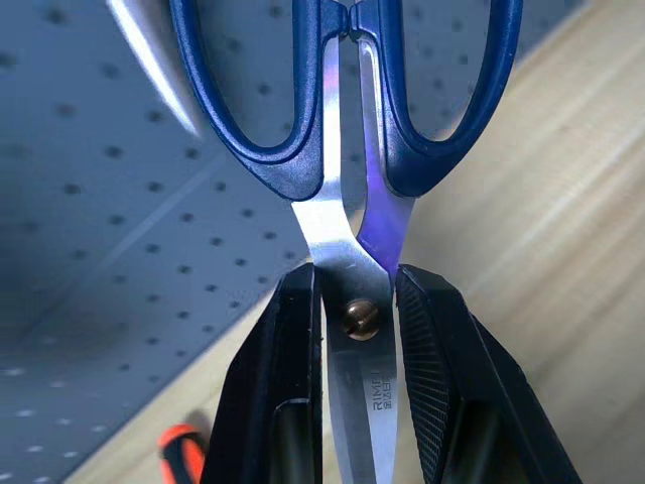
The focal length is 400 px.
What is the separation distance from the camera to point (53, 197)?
0.579 ft

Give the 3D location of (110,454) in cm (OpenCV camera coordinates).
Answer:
(-14.0, 14.1, 26.2)

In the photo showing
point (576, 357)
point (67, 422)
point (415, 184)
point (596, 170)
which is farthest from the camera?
point (67, 422)

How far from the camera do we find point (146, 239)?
0.693 ft

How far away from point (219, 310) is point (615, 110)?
0.877ft

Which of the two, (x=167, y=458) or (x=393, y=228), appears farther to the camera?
(x=167, y=458)

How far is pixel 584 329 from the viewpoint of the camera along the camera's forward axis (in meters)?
0.177

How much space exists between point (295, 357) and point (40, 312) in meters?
0.200

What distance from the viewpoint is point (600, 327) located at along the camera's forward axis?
174 millimetres

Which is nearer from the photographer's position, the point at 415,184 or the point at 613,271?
the point at 415,184

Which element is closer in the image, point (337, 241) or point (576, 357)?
point (337, 241)

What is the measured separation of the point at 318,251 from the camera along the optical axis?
9.2cm

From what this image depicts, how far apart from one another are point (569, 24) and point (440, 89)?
0.351 ft

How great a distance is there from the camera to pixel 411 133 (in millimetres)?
84

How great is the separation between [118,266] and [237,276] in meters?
0.071

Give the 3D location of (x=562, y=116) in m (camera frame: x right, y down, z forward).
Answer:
(0.145, -0.076, 0.235)

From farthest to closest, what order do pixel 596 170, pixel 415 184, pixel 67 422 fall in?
pixel 67 422 > pixel 596 170 > pixel 415 184

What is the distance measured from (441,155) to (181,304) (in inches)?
8.13

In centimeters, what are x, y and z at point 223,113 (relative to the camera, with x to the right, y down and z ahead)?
(-2.1, -2.8, 8.5)

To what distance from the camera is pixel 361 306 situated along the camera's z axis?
0.094 metres

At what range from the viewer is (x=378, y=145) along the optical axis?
8.6 cm

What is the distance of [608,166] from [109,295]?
280 millimetres

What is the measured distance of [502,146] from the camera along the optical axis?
24.5 cm
